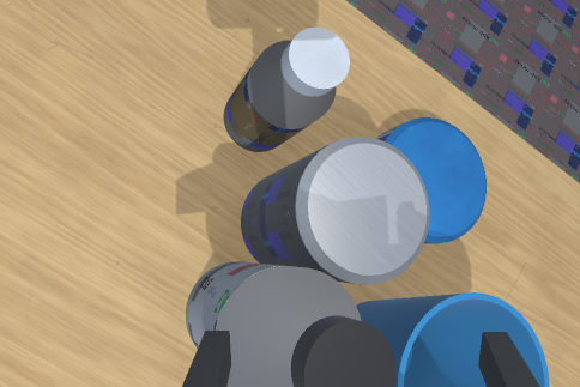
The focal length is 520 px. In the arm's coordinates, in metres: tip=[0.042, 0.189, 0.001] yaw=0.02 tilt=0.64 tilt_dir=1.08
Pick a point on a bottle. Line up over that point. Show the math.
Bottle: at (283, 343)
Spot straight below the gripper: (328, 337)
Error right in the image ~ -0.007 m
Error up in the image ~ -0.005 m
Image right, in the arm's axes = (cos(yaw), sin(yaw)) = (cos(0.02), sin(0.02)) = (1.000, 0.020)
Image up, in the arm's axes = (-sin(yaw), cos(yaw)) = (-0.020, 1.000)
Move = error right * image right + error up * image up = -0.007 * (1.000, 0.020) + (-0.005) * (-0.020, 1.000) = (-0.007, -0.005) m
Goal = tip + move = (0.042, 0.189) + (-0.007, -0.005) = (0.035, 0.184) m
Length of the move = sqrt((-0.007)**2 + (-0.005)**2) = 0.009 m
Lined up to begin with (within 0.02 m)? 0.009 < 0.02, so yes
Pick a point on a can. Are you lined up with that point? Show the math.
Can: at (340, 212)
Spot straight below the gripper: (328, 337)
Error right in the image ~ 0.028 m
Error up in the image ~ 0.041 m
Image right, in the arm's axes = (cos(yaw), sin(yaw)) = (cos(0.02), sin(0.02)) = (1.000, 0.020)
Image up, in the arm's axes = (-sin(yaw), cos(yaw)) = (-0.020, 1.000)
Move = error right * image right + error up * image up = 0.028 * (1.000, 0.020) + 0.041 * (-0.020, 1.000) = (0.027, 0.042) m
Goal = tip + move = (0.042, 0.189) + (0.027, 0.042) = (0.069, 0.231) m
Length of the move = sqrt(0.027**2 + 0.042**2) = 0.050 m
Lined up (within 0.02 m)? 0.050 >= 0.02, so no
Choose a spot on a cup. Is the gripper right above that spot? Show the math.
Cup: at (448, 350)
Spot straight below the gripper: (328, 337)
Error right in the image ~ 0.131 m
Error up in the image ~ -0.034 m
Image right, in the arm's axes = (cos(yaw), sin(yaw)) = (cos(0.02), sin(0.02)) = (1.000, 0.020)
Image up, in the arm's axes = (-sin(yaw), cos(yaw)) = (-0.020, 1.000)
Move = error right * image right + error up * image up = 0.131 * (1.000, 0.020) + (-0.034) * (-0.020, 1.000) = (0.132, -0.031) m
Goal = tip + move = (0.042, 0.189) + (0.132, -0.031) = (0.174, 0.158) m
Length of the move = sqrt(0.132**2 + (-0.031)**2) = 0.136 m
Lined up (within 0.02 m)? 0.136 >= 0.02, so no
